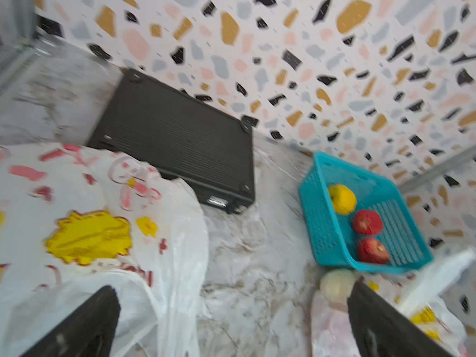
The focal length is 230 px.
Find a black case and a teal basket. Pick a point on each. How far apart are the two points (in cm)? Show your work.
Black case: at (158, 125), depth ≈ 40.0 cm
Teal basket: at (334, 238), depth ≈ 45.3 cm
Gap in the image plane ≈ 38.4 cm
Depth gap = 45.3 - 40.0 = 5.3 cm
Distance = √(gap in the image plane² + depth gap²) = √(38.4² + 5.3²) = 38.8 cm
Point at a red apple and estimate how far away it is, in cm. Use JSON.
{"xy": [373, 252], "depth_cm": 54.4}
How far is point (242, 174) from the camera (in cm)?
44.7
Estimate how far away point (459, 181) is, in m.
0.732
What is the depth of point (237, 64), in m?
0.520
